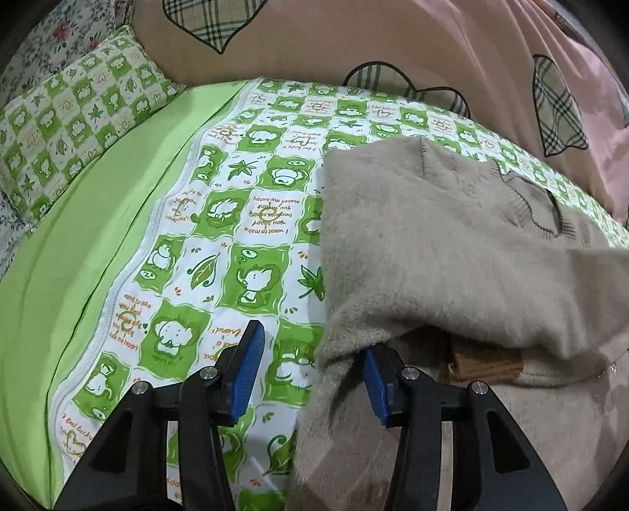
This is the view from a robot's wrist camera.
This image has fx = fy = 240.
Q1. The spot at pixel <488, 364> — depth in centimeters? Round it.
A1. 10 cm

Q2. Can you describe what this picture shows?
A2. Two black grippers with blue tips reach over a bed with green-and-white patterned bedding, a greyish-beige sweater and pink fabric with plaid hearts.

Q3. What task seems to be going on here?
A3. A sweater on a bed seems to be being folded or handled with grippers.

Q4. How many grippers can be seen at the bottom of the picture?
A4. Two grippers

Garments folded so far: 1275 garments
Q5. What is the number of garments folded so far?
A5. So far, 1275 garments have been folded.

